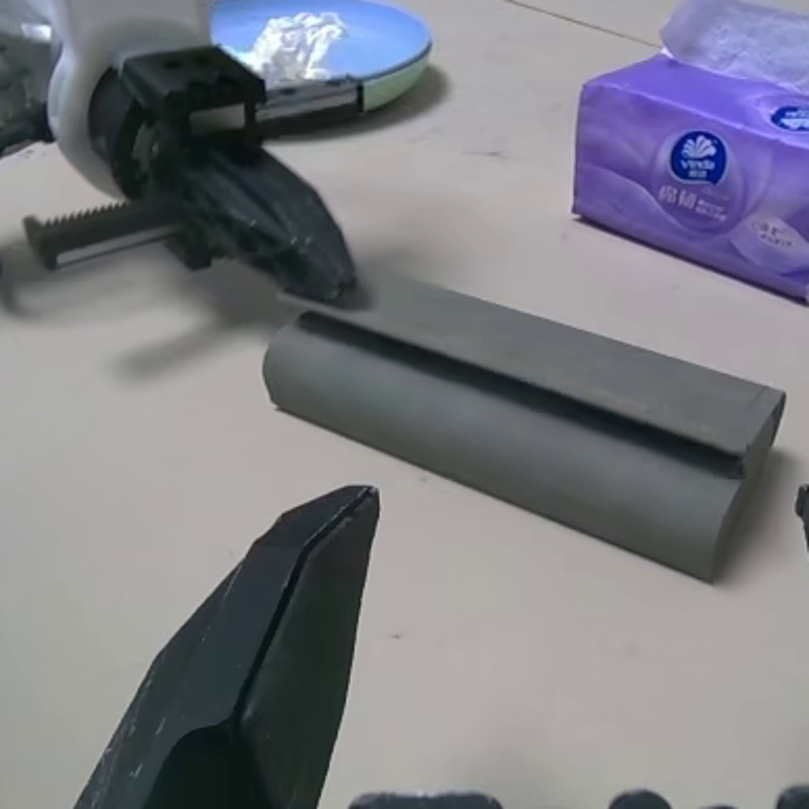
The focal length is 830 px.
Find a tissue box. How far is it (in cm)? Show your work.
Pixel: (755, 180)
Endpoints: (730, 275), (760, 81)
Size in pixels = sqrt((760 - 730)**2 + (275 - 81)**2) = 196 px
Physical size ~ 7.8 cm
Distance from the camera = focal length * physical size / size in pixels = 830 * 7.8 / 196 = 33.0 cm
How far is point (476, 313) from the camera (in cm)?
26.3
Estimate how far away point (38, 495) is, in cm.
23.9
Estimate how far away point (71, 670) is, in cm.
19.3
